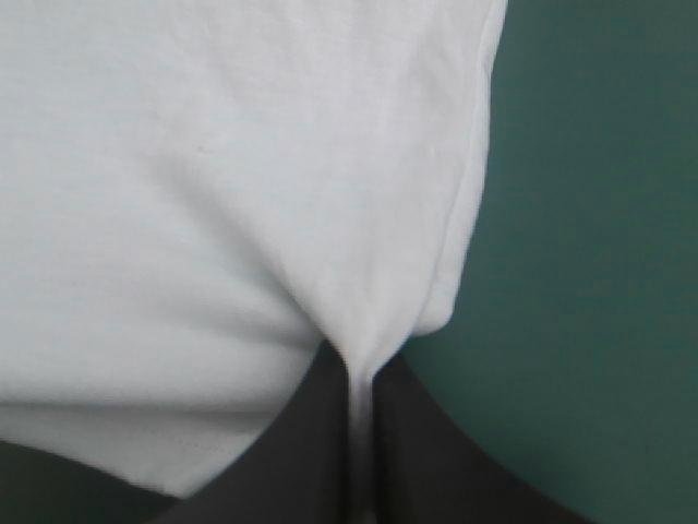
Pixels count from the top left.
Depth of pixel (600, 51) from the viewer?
0.190 m
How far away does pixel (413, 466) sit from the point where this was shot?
0.072 m
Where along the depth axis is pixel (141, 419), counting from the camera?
0.145 m
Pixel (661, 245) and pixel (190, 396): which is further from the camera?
pixel (661, 245)
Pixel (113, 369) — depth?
0.147 m
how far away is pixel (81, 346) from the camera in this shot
0.149 m
